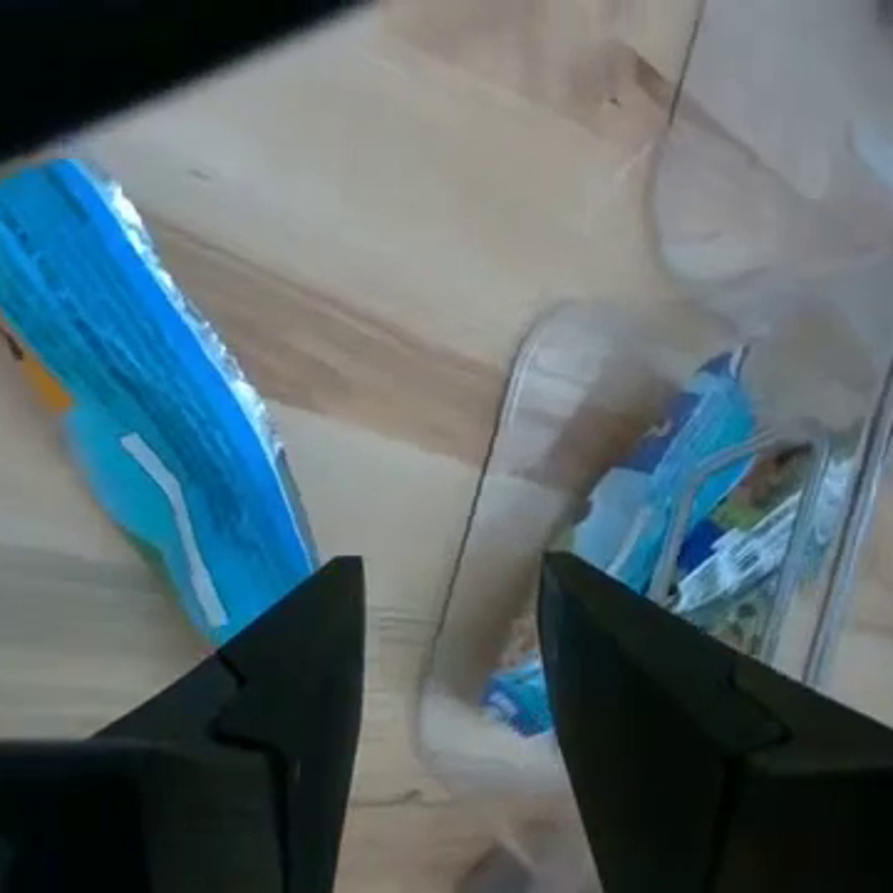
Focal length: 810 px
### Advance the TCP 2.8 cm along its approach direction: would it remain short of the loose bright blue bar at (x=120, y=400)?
yep

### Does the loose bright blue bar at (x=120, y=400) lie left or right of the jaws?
left

